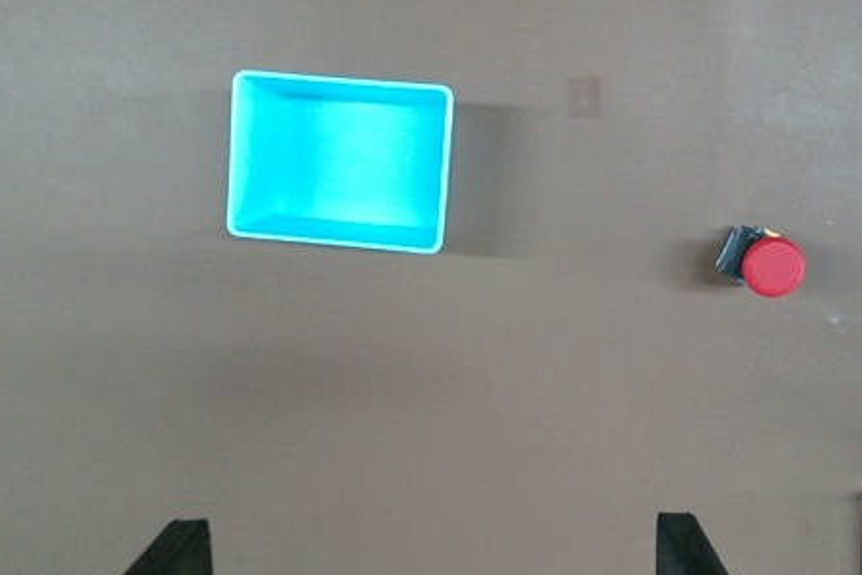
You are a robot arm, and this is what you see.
right of the claw: the red button at pixel (775, 265)?
Answer: yes
how far ahead along the gripper direction is the red button at pixel (775, 265)
Use m. Number only.
Answer: 0.313
Gripper frame: the red button at pixel (775, 265)'s up/down offset from the tool axis? Use m.
Answer: up by 0.025
